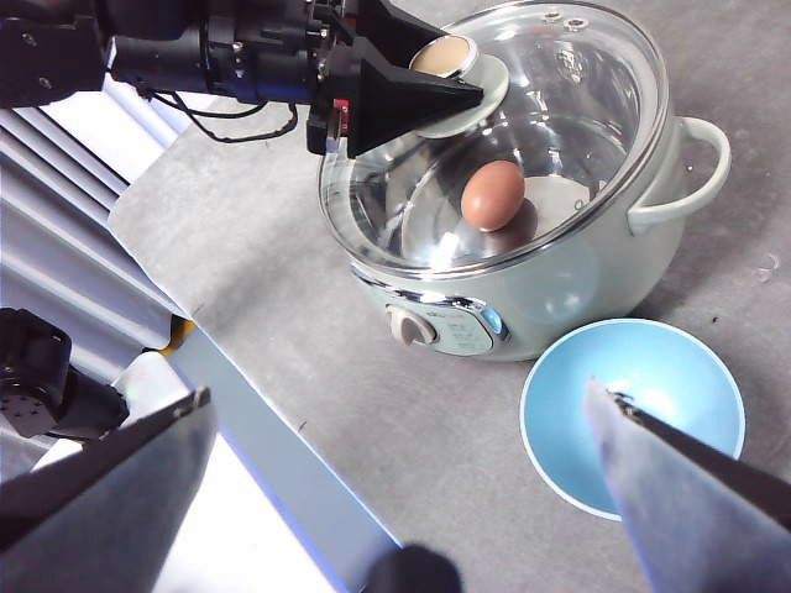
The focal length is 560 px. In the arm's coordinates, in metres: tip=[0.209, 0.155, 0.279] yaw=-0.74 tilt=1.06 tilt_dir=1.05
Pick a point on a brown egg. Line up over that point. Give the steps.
Brown egg: pixel (493, 193)
Spot straight below the gripper: (567, 592)
Gap right in the picture ~ 0.003 m
Gap up in the picture ~ 0.243 m
Picture right, in the arm's axes = (cos(yaw), sin(yaw)) = (cos(-0.74), sin(-0.74)) = (0.738, -0.674)
Picture up, in the arm's axes = (-sin(yaw), cos(yaw)) = (0.674, 0.738)
Move = gap right * picture right + gap up * picture up = 0.003 * (0.738, -0.674) + 0.243 * (0.674, 0.738) = (0.166, 0.177) m
Goal = tip + move = (0.209, 0.155) + (0.166, 0.177) = (0.375, 0.332) m
Distance to move = sqrt(0.166**2 + 0.177**2) = 0.243 m
Lined up before moving (within 0.02 m)? 0.243 >= 0.02, so no
